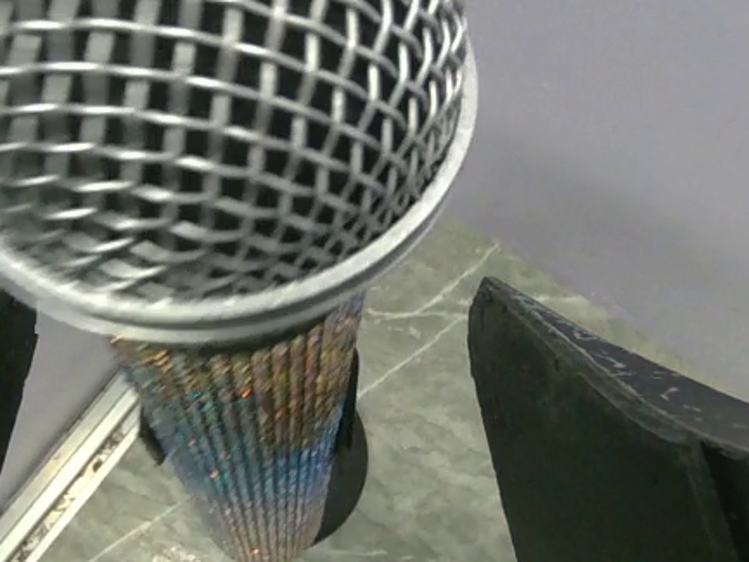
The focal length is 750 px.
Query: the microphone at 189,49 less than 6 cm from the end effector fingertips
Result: nope
